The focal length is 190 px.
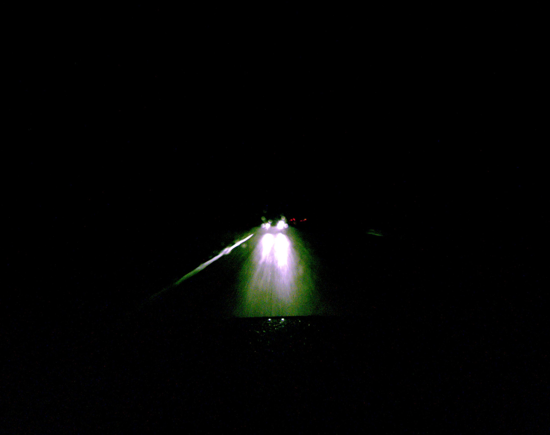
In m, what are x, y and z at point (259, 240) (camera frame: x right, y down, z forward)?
(-1.27, 1.59, 14.67)

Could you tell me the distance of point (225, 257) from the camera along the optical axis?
868cm

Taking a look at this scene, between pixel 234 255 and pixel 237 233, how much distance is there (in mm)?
9238

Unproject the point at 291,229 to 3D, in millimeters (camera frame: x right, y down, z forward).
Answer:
(2238, 1342, 27699)

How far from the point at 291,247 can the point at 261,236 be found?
798cm

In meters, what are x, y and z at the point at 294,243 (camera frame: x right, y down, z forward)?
(1.20, 1.54, 12.69)

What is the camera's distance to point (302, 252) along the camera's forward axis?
9.32 metres

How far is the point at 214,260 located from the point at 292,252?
3620 mm

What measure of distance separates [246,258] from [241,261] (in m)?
0.48

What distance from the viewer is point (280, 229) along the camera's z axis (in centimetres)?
2426

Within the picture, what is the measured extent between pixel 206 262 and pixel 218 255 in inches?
56.6

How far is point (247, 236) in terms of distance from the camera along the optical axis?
16514 millimetres

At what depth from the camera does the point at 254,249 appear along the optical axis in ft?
34.8

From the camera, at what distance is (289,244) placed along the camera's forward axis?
40.2 ft

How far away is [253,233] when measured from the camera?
20283 mm

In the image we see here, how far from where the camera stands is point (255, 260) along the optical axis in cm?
795

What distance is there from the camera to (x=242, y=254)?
9.07 metres
